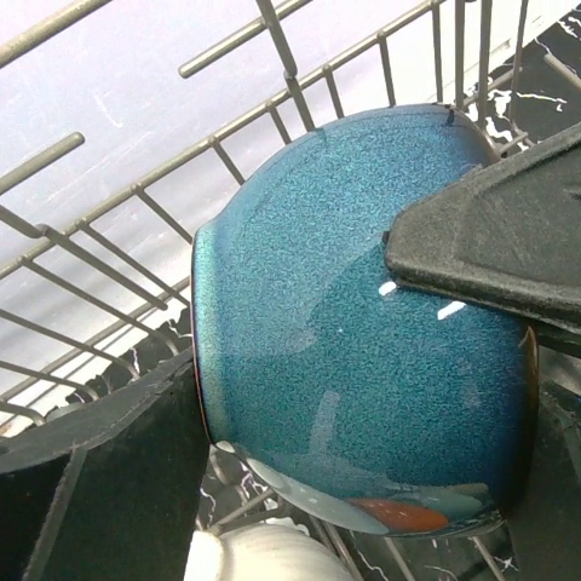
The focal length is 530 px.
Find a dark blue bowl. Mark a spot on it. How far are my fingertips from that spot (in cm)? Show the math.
Where the fingertips would meet: pixel (352, 358), depth ≈ 14.9 cm
Dark blue bowl: pixel (364, 375), depth ≈ 9.6 cm
Forward = object depth - fingertip depth = 9.6 - 14.9 = -5.3 cm
Right of the fingertips ≈ 0.3 cm
Down from the fingertips ≈ -0.3 cm
Total distance = sqrt(forward^2 + right^2 + down^2) = sqrt((-5.3)^2 + 0.3^2 + (-0.3)^2) = 5.3 cm
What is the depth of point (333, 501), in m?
0.106
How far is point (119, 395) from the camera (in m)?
0.103
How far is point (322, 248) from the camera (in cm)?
10.1
